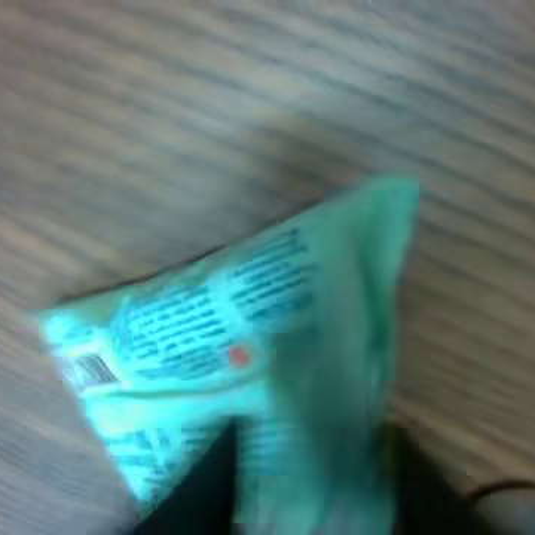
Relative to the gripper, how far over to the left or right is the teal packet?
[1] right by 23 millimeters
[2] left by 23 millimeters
2
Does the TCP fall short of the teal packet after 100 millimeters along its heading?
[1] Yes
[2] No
2
